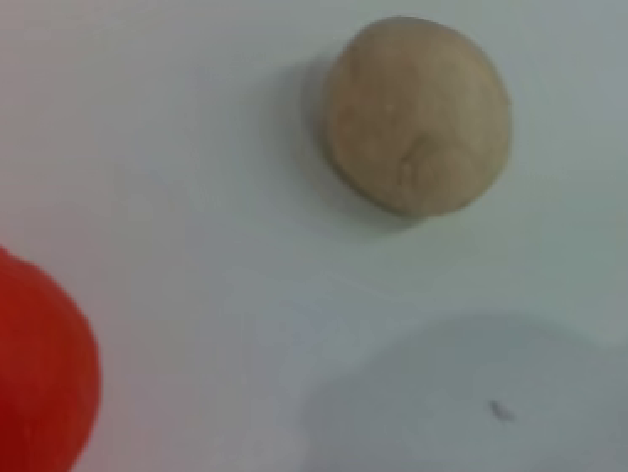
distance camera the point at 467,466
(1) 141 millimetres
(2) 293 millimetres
2
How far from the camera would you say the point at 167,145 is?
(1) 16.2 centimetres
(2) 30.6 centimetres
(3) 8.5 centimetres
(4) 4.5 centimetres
2
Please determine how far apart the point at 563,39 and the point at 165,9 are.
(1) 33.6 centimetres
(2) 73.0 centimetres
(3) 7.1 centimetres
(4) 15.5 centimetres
4
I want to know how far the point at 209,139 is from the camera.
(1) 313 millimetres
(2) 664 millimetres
1
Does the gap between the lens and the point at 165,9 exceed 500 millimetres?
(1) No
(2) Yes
1
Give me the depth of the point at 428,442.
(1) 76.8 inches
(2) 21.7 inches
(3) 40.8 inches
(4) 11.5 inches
4
